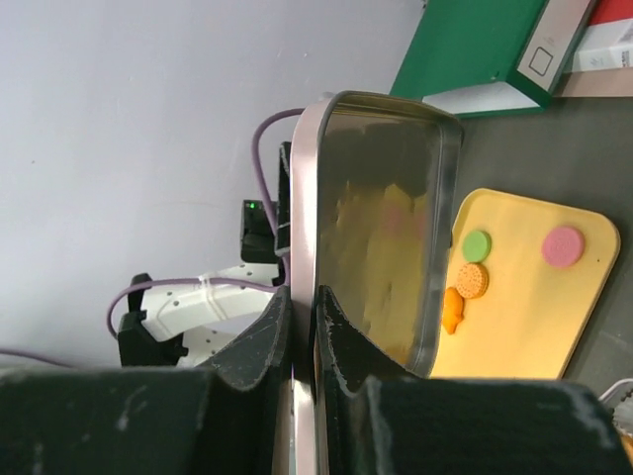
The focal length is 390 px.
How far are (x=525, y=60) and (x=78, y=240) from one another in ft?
2.72

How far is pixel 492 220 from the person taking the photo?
0.51 m

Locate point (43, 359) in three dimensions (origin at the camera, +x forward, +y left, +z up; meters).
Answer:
(0.833, 0.595, -0.258)

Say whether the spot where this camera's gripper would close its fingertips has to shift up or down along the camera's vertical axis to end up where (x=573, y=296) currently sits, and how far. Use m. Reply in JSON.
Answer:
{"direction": "down", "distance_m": 0.037}

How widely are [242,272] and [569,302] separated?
1.190ft

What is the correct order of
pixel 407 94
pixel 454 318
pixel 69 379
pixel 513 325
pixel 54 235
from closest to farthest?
pixel 69 379
pixel 513 325
pixel 454 318
pixel 407 94
pixel 54 235

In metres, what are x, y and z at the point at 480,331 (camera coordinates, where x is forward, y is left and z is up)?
(0.491, -0.208, -0.115)

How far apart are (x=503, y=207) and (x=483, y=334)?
6.51 inches

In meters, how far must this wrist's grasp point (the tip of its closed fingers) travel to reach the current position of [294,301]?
0.03

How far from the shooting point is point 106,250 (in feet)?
2.66

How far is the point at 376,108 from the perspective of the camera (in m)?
0.17

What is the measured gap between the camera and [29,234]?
0.76 metres

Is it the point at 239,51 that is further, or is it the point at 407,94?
the point at 239,51

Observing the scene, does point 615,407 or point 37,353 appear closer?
point 615,407

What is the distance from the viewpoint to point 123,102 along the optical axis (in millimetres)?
742

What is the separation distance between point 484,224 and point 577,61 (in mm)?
210

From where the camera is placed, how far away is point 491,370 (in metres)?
0.47

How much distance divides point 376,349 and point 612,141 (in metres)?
0.44

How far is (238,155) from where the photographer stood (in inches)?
32.88

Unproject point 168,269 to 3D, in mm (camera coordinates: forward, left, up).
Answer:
(859, 329, -64)

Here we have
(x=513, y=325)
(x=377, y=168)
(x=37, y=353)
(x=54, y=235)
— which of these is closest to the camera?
(x=377, y=168)

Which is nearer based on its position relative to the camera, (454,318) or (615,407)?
(615,407)

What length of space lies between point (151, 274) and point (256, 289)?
484 mm

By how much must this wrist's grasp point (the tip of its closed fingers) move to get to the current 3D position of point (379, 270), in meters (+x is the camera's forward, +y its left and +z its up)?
(0.045, -0.035, 0.005)

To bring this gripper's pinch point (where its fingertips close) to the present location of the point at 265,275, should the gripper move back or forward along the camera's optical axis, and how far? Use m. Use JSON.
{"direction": "forward", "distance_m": 0.318}

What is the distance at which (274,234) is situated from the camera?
37.7cm

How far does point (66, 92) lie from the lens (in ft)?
2.33
